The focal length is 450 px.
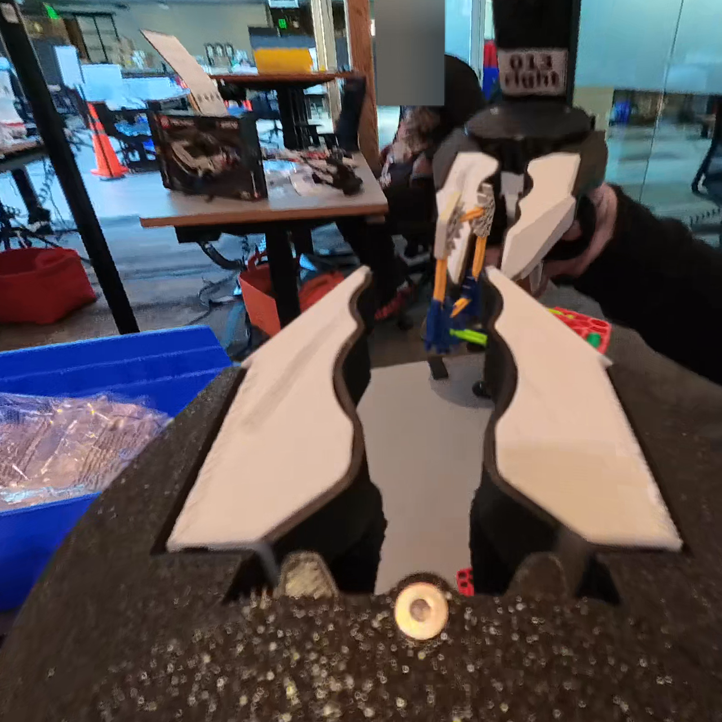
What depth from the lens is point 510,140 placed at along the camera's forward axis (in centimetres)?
23.1

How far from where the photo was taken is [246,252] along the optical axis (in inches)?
110.27

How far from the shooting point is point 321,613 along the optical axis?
0.06 m

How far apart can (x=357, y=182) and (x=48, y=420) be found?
4.435ft

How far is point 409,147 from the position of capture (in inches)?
68.53

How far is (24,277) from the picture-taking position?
2262 millimetres

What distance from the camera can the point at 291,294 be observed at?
5.492ft

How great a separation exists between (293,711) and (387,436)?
1.422 feet

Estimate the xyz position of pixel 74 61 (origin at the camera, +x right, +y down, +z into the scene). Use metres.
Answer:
(-2.657, -2.895, 4.584)

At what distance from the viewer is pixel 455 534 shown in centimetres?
37.5

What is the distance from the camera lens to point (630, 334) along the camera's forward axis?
180.8cm

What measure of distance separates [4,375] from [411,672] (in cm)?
55.8

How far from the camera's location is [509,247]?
181 mm

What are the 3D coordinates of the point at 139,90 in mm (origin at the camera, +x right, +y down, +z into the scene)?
(-2324, -2975, 5135)

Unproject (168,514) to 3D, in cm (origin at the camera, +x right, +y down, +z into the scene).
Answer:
(-2.6, 2.1, 7.3)
